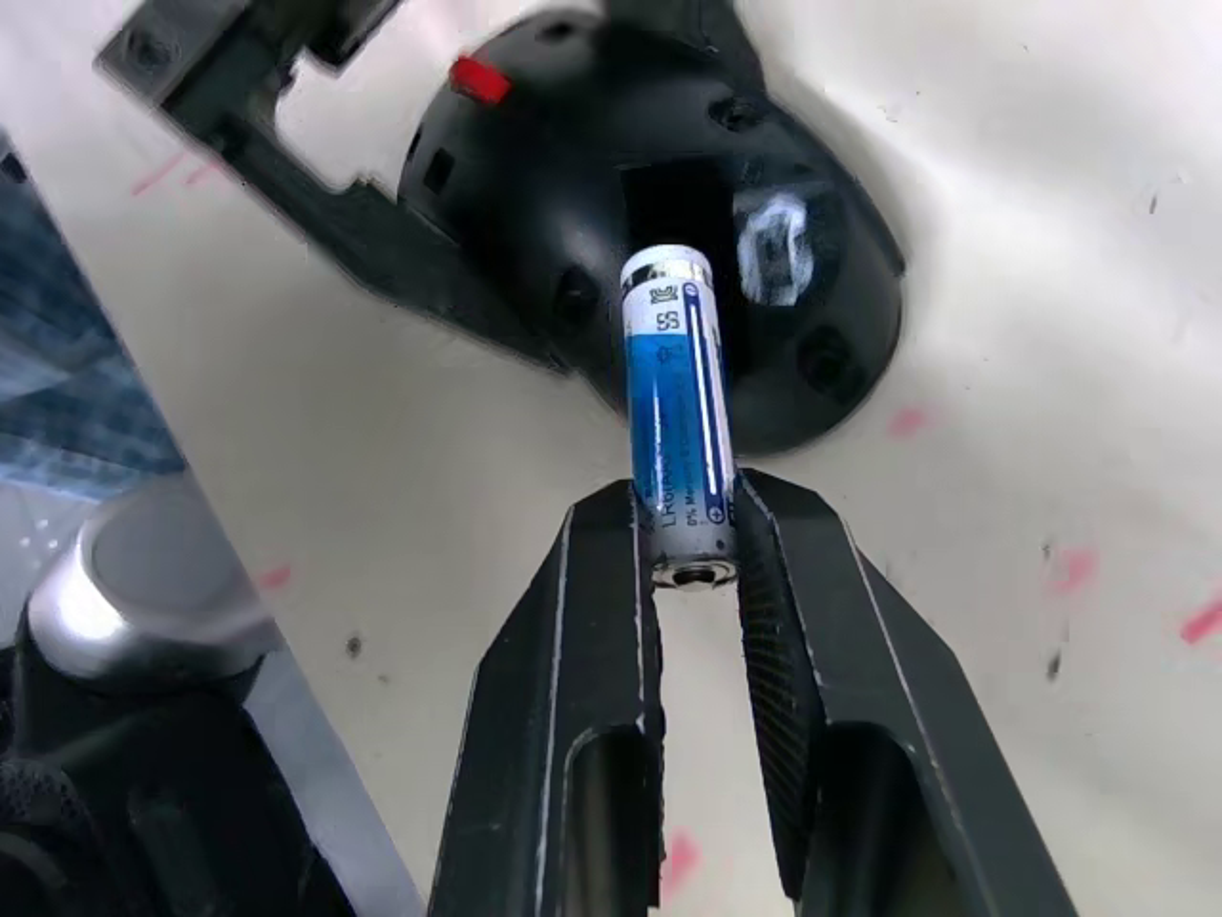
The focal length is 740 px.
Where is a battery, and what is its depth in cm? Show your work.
Location: (678, 405)
Edge pixels: (628, 419), (725, 412)
Size in the image = √((725 - 628)² + (419 - 412)²) = 97 px
Physical size ≈ 1.3 cm
Distance = focal length × physical size / size in the image = 740 × 1.3 / 97 = 9.9 cm
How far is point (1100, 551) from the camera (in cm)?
12.3
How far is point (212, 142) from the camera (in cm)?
12.6
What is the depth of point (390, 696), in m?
0.154
